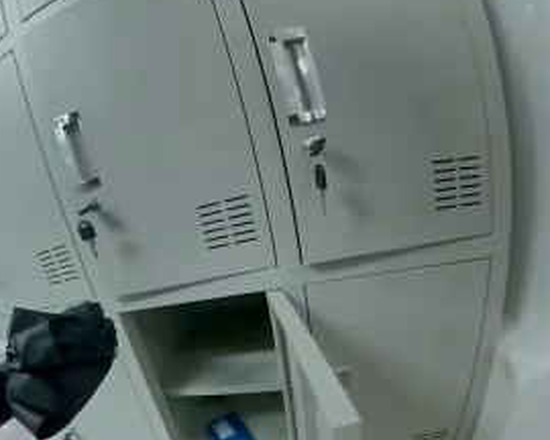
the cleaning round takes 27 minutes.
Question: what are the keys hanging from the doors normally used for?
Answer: they're used to lock and unlock the doors.

Question: Could you check if the spot at 416,326 is closer to the camera than 0.3 meters? Answer yes or no.
Answer: no

Question: Depth reading at the open locker near 221,355? Report lengths in metres.
Answer: 0.649

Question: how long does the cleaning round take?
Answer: 27 minutes

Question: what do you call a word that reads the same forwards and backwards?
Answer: it's called a palindrome.

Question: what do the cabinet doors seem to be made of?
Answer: painted metal

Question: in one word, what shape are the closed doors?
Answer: rectangular

